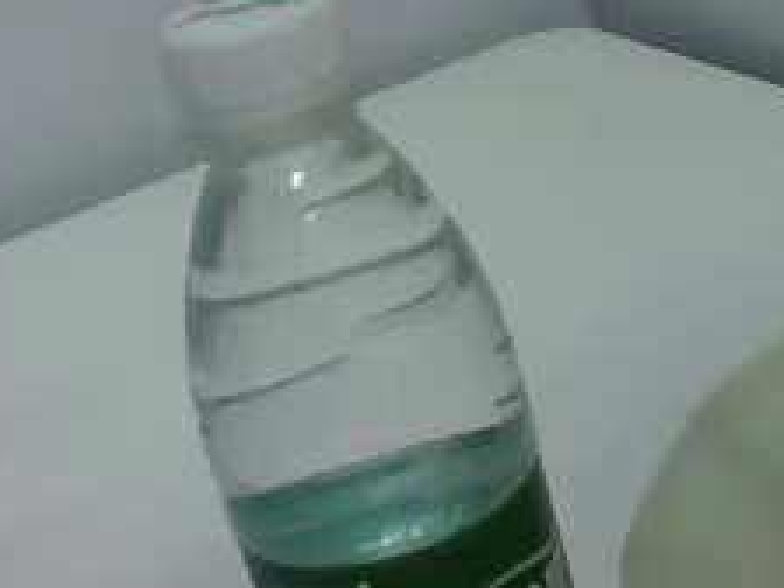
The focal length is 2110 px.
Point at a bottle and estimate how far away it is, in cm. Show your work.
Pixel: (390, 512)
Edges: (223, 496), (526, 395)
Apparent span = sqrt((526 - 223)**2 + (496 - 395)**2) = 319 px
Physical span ~ 5.8 cm
Depth = focal length * physical span / apparent span = 2110 * 5.8 / 319 = 38.4 cm
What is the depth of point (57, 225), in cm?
83.2
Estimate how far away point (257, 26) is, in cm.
35.6
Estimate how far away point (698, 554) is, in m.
0.414
